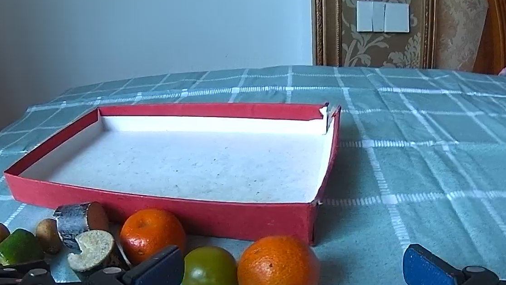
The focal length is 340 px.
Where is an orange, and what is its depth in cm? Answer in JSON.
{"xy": [278, 269], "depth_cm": 16.4}
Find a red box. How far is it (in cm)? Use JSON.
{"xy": [127, 158], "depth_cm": 34.4}
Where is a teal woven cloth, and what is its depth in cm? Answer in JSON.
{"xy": [465, 166], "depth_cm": 31.9}
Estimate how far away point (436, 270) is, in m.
0.102
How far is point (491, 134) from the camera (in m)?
0.390
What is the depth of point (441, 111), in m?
0.462
